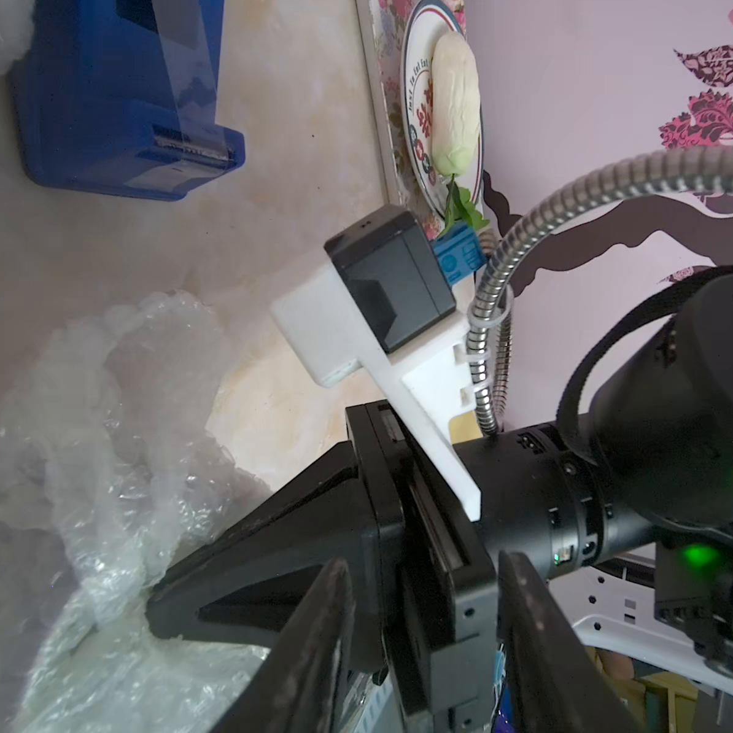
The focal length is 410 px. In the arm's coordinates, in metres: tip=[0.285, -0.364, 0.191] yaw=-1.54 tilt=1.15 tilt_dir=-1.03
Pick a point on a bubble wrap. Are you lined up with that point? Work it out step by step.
Bubble wrap: at (13, 642)
Going straight down, the gripper lands at: (185, 520)
Gap right in the picture: about -0.037 m
Gap up in the picture: about -0.022 m
Picture right, in the arm's axes = (cos(yaw), sin(yaw)) = (cos(-1.54), sin(-1.54)) = (0.031, -1.000)
Picture up, in the arm's axes = (-sin(yaw), cos(yaw)) = (1.000, 0.031)
Move = gap right * picture right + gap up * picture up = -0.037 * (0.031, -1.000) + (-0.022) * (1.000, 0.031) = (-0.023, 0.036) m
Target = tip + move = (0.285, -0.364) + (-0.023, 0.036) = (0.262, -0.328) m
Distance to move = sqrt((-0.023)^2 + 0.036^2) = 0.043 m
Lined up (within 0.02 m)? 0.043 >= 0.02, so no
